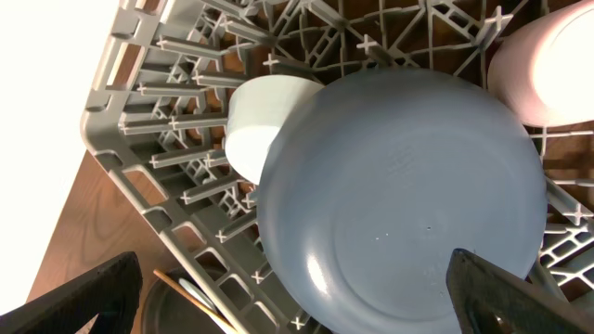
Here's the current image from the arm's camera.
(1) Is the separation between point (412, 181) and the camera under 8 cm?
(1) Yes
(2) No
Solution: (2)
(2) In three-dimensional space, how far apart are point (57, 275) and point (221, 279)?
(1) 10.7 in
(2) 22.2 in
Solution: (2)
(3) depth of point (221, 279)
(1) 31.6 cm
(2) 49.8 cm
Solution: (1)
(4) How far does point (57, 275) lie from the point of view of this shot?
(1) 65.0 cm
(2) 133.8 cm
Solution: (1)
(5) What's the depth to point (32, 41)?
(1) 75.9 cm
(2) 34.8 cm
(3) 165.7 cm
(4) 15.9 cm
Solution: (2)
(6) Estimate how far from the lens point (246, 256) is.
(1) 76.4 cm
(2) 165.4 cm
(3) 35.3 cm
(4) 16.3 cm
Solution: (3)
